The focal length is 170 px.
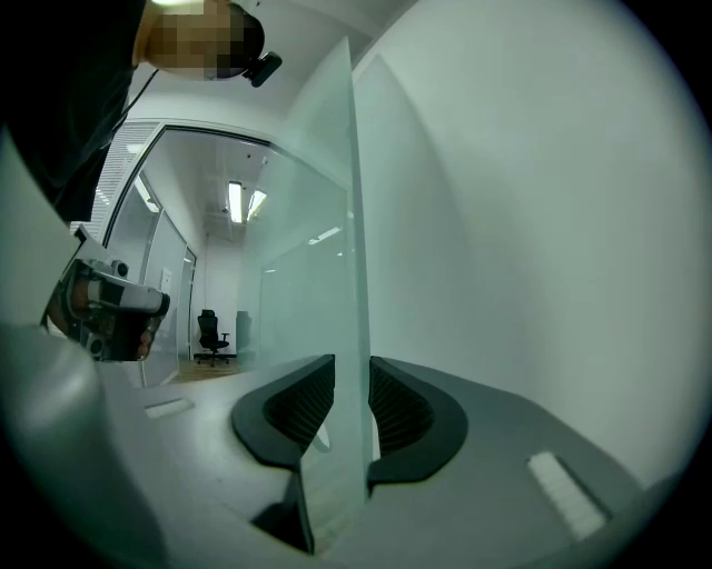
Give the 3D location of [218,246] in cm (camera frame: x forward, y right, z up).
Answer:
(290.2, -292.2, 77.2)

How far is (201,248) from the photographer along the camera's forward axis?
262.2cm

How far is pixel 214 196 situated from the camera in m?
2.318

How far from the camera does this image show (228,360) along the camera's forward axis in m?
2.511

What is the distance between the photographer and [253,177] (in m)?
2.206

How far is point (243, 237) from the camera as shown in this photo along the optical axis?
3214 millimetres

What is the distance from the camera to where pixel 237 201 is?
1.927 m

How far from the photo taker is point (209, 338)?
2357mm

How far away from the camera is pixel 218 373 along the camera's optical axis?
6.355ft

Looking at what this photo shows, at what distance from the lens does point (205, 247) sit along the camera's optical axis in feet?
8.920
